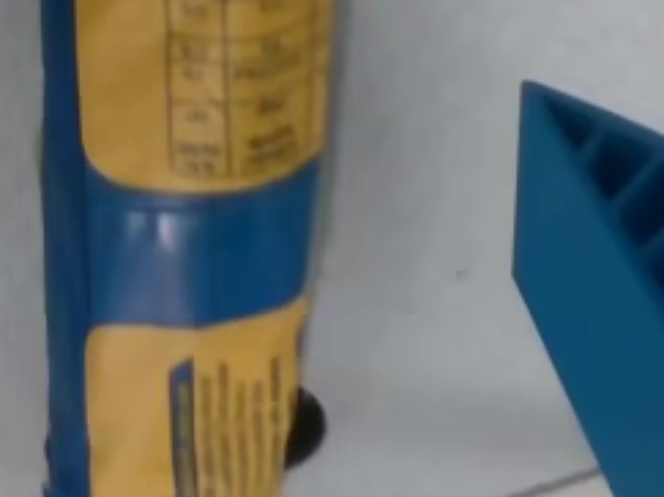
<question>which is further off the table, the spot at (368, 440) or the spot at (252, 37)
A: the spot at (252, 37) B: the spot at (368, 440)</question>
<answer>A</answer>
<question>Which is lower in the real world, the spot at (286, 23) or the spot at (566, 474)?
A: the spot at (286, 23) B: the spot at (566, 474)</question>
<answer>B</answer>
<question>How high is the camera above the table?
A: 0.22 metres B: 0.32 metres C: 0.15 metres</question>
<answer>A</answer>
